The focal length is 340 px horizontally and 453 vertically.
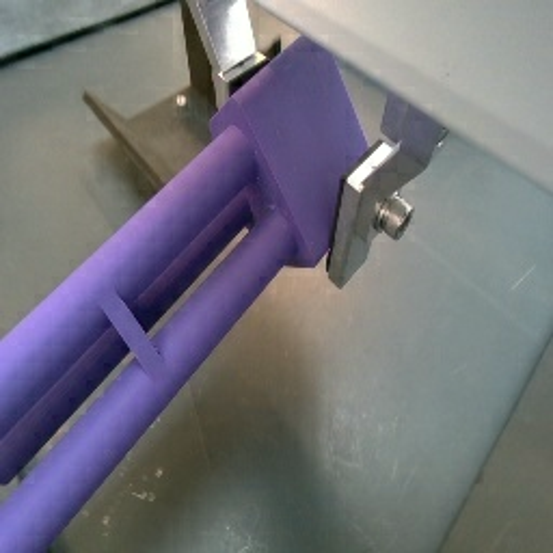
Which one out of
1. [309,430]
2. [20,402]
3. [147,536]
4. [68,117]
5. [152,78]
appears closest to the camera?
[20,402]

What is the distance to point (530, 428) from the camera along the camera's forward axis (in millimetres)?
162

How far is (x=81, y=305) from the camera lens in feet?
0.31

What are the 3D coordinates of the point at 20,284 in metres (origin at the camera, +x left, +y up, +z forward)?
(0.165, -0.003, 0.222)

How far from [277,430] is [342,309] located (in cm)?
7.2

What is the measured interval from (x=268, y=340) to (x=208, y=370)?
3.8 centimetres

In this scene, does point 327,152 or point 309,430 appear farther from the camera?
point 309,430

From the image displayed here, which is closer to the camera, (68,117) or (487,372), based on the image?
(487,372)

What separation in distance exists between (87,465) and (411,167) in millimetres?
117

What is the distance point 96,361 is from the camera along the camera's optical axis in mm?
115

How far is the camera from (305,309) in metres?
0.21

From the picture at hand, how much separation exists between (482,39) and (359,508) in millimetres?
151

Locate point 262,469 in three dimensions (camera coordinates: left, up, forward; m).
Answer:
(0.004, -0.071, 0.167)

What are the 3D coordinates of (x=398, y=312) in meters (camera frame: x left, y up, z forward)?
(-0.081, -0.016, 0.213)

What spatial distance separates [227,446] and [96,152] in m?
0.23

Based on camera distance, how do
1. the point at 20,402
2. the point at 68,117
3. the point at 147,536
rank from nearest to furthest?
the point at 20,402 → the point at 147,536 → the point at 68,117

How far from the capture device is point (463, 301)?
21.8 centimetres

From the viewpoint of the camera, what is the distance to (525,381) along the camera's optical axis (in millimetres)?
191

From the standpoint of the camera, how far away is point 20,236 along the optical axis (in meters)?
0.24

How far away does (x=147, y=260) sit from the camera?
104 mm

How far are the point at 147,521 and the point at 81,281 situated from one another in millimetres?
102

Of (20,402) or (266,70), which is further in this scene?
(266,70)

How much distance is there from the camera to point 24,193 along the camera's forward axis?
0.873 feet
